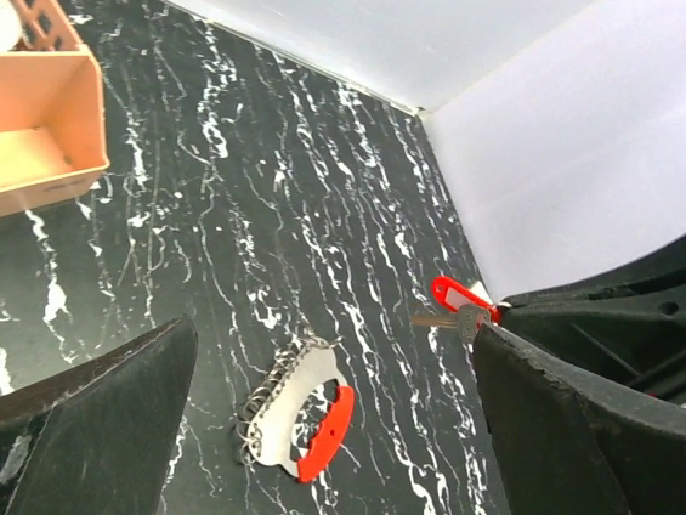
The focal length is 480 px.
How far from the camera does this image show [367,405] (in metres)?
0.512

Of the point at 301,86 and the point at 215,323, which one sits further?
the point at 301,86

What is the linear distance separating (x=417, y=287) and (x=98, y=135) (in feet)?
1.535

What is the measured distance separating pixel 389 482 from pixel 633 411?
0.462m

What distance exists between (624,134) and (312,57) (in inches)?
20.59

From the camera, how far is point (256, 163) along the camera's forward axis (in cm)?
54.5

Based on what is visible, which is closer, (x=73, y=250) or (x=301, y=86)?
(x=73, y=250)

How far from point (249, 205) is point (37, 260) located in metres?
0.221

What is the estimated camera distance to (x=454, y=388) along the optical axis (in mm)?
654

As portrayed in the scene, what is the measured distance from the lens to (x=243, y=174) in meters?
0.520

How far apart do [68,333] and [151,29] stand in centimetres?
35.0

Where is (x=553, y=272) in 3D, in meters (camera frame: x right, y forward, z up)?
(0.374, 0.848, -0.027)

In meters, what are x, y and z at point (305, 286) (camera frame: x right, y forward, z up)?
(-0.041, 0.519, -0.031)

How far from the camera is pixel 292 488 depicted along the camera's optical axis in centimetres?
40.1

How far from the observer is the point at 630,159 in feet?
2.558

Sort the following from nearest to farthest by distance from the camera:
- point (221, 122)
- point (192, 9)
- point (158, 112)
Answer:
point (158, 112) < point (221, 122) < point (192, 9)

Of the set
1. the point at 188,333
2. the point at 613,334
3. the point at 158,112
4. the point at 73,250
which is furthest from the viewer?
the point at 158,112

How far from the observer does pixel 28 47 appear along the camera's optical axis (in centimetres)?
34.4

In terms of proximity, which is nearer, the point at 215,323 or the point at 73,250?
the point at 73,250

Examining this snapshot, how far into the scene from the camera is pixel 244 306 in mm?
446

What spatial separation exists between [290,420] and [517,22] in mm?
766

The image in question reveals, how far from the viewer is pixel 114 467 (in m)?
0.093

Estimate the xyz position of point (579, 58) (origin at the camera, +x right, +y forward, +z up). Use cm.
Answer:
(41.3, 83.7, 34.6)
